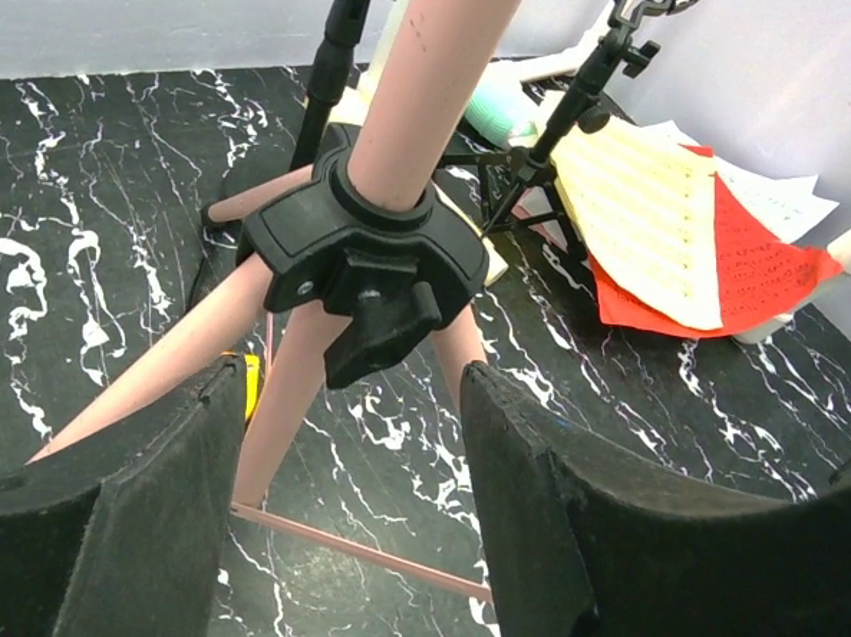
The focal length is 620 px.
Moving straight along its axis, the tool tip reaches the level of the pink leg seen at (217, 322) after 1.0 cm.
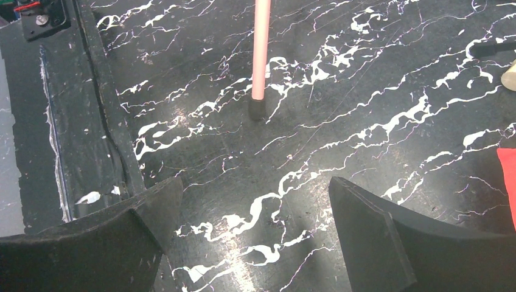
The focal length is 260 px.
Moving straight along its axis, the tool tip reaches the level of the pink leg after 15.5 cm.
